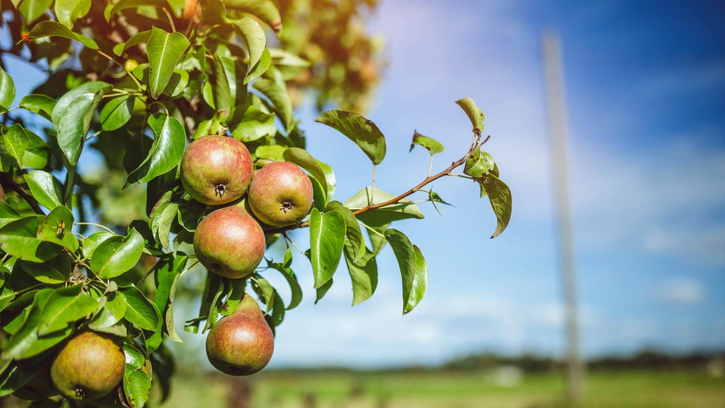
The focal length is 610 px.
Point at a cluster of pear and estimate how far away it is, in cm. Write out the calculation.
Pixel: (240, 235)
Endpoints: (235, 139), (242, 374)
Size in pixels = sqrt((242 - 235)**2 + (374 - 139)**2) = 235 px
True size ~ 23.5 cm
Distance = focal length * true size / size in pixels = 610 * 23.5 / 235 = 61.0 cm
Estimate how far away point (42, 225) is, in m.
0.54
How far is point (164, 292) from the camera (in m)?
0.61
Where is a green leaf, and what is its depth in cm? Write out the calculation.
Pixel: (409, 268)
Endpoints: (398, 231), (417, 304)
Size in pixels = sqrt((417 - 398)**2 + (304 - 231)**2) = 75 px
True size ~ 7.7 cm
Distance = focal length * true size / size in pixels = 610 * 7.7 / 75 = 62.6 cm
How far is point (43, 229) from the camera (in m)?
0.54
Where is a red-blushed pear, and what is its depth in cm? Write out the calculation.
Pixel: (241, 340)
Endpoints: (226, 373), (256, 301)
Size in pixels = sqrt((256 - 226)**2 + (373 - 301)**2) = 78 px
True size ~ 7.9 cm
Distance = focal length * true size / size in pixels = 610 * 7.9 / 78 = 61.8 cm
